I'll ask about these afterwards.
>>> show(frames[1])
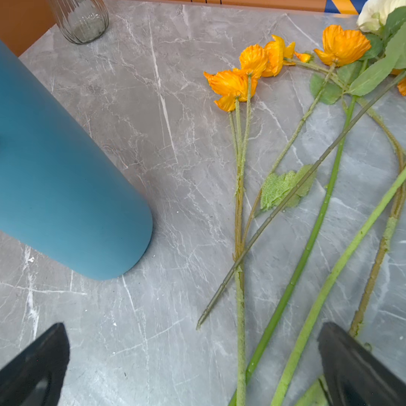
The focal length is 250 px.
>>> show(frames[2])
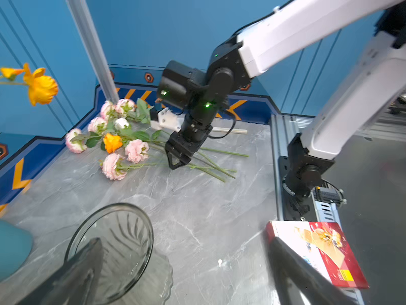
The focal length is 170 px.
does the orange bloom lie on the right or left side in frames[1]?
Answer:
right
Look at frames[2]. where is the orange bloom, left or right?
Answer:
left
